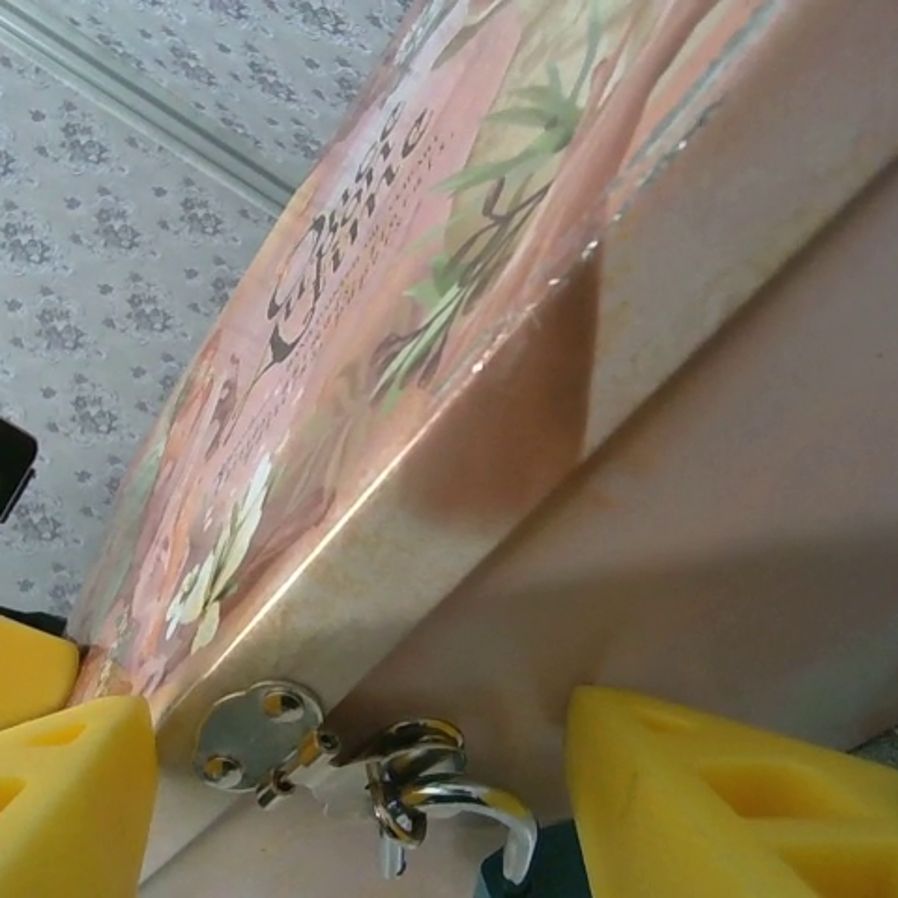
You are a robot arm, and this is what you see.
* **distance from camera to the padlock seen at (448, 794):** 92 mm
* **left-right and up-down from the gripper's centerline to the padlock seen at (448, 794):** right 11 mm / down 6 mm
